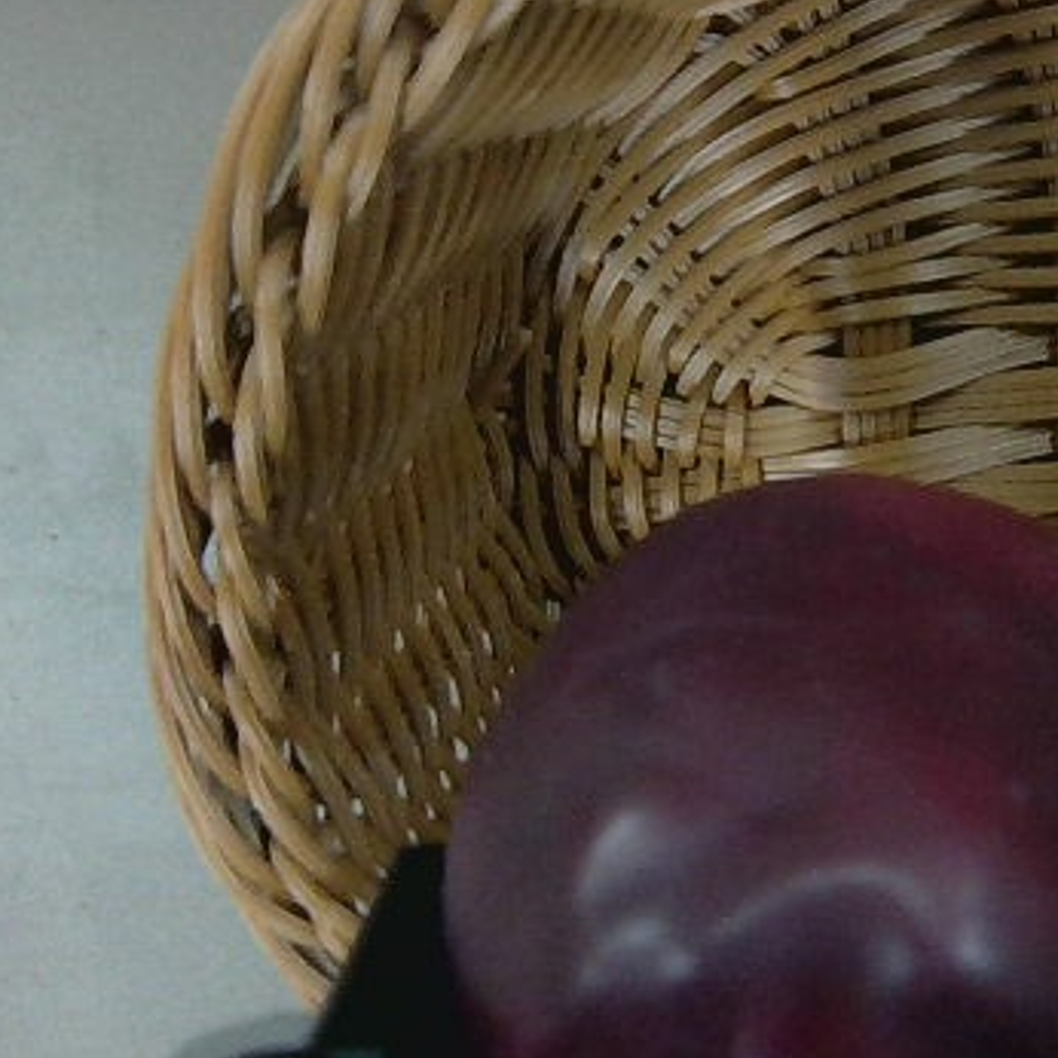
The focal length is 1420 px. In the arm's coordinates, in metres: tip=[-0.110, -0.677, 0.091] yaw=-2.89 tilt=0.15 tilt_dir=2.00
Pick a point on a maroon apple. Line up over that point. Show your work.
Maroon apple: at (836, 814)
Where the gripper would land: (781, 589)
Offset right in the image ~ -0.002 m
Offset up in the image ~ 0.032 m, ignoring height (the point only appears below the landing spot because of the viewpoint)
Image right, in the arm's axes = (cos(yaw), sin(yaw)) = (cos(-2.89), sin(-2.89)) = (-0.969, -0.249)
Image up, in the arm's axes = (-sin(yaw), cos(yaw)) = (0.249, -0.969)
Move = offset right * image right + offset up * image up = -0.002 * (-0.969, -0.249) + 0.032 * (0.249, -0.969) = (0.010, -0.031) m
New position = tip + move = (-0.110, -0.677) + (0.010, -0.031) = (-0.100, -0.708) m
Length of the move = sqrt(0.010**2 + (-0.031)**2) = 0.033 m
Already lined up (within 0.02 m)? 0.033 >= 0.02, so no
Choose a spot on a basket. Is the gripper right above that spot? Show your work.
Basket: at (906, 50)
Where the gripper would land: (781, 589)
Offset right in the image ~ 0.020 m
Offset up in the image ~ 0.089 m
Image right, in the arm's axes = (cos(yaw), sin(yaw)) = (cos(-2.89), sin(-2.89)) = (-0.969, -0.249)
Image up, in the arm's axes = (-sin(yaw), cos(yaw)) = (0.249, -0.969)
Move = offset right * image right + offset up * image up = 0.020 * (-0.969, -0.249) + 0.089 * (0.249, -0.969) = (0.003, -0.091) m
New position = tip + move = (-0.110, -0.677) + (0.003, -0.091) = (-0.107, -0.768) m
Length of the move = sqrt(0.003**2 + (-0.091)**2) = 0.091 m
Lined up (within 0.02 m)? 0.091 >= 0.02, so no
